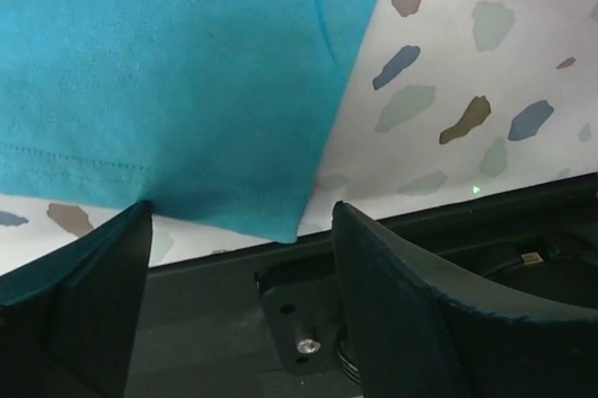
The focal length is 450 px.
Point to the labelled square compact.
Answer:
There isn't a labelled square compact in this view.
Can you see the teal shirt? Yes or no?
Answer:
Yes
